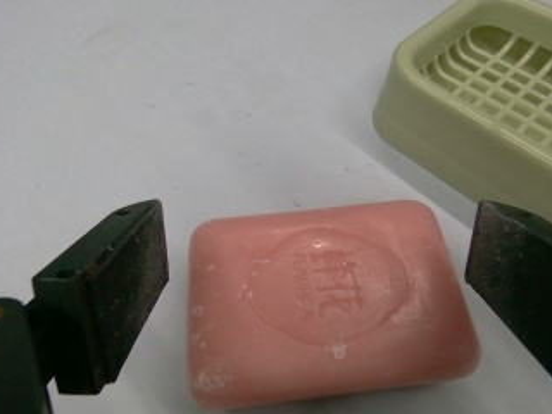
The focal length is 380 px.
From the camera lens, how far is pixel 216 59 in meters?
0.196

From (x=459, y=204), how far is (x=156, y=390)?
0.127m

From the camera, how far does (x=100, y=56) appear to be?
0.654ft

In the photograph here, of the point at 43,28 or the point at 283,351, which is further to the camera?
the point at 43,28

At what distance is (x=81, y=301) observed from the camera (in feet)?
0.206

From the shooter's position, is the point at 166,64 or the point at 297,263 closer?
the point at 297,263

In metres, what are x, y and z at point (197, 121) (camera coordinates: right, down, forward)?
(-0.036, -0.039, 0.173)

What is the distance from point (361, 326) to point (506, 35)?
0.517ft

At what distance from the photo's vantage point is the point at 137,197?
153mm

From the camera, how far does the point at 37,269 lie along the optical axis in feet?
0.452

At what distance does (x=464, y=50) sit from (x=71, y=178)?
0.183 meters

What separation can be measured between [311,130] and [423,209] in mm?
71

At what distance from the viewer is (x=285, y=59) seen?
0.194m

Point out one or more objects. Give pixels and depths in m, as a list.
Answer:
- dish (544,112): 0.147 m
- soap (326,299): 0.101 m

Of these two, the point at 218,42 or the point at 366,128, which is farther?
the point at 218,42

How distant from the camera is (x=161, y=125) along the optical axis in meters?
0.173

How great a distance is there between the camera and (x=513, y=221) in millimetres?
79

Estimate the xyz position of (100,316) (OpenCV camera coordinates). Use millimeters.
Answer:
(-31, 19, 66)
